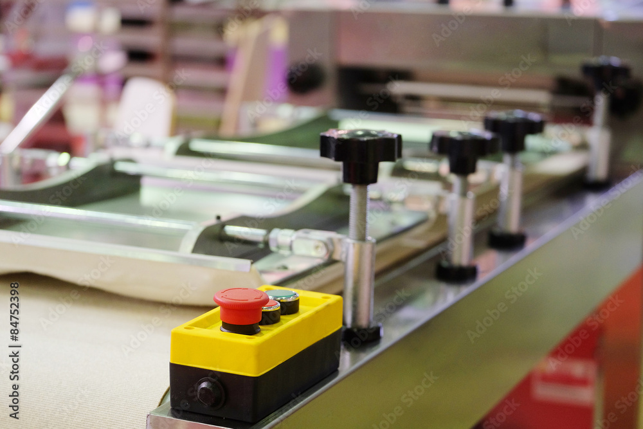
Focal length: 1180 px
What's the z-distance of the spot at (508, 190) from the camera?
Looks like 1.307 m.

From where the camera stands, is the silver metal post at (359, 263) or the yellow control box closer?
The yellow control box, I think.

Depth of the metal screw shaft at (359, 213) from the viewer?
It's 0.977 m away.

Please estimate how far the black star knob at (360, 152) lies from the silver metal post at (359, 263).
roughly 0.095 m

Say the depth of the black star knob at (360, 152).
Estimated at 0.959 m.

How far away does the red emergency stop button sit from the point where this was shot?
0.828 m from the camera.

